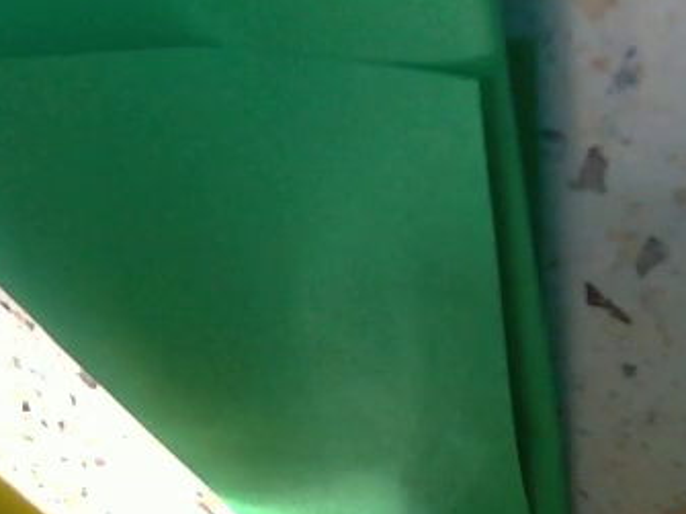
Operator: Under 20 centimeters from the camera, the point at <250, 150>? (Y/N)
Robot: Y
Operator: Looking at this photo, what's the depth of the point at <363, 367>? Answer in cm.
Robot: 7.2
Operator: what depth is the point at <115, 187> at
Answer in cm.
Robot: 8.1
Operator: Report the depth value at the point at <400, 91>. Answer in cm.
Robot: 5.8
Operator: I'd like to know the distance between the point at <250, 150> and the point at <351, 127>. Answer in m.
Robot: 0.011
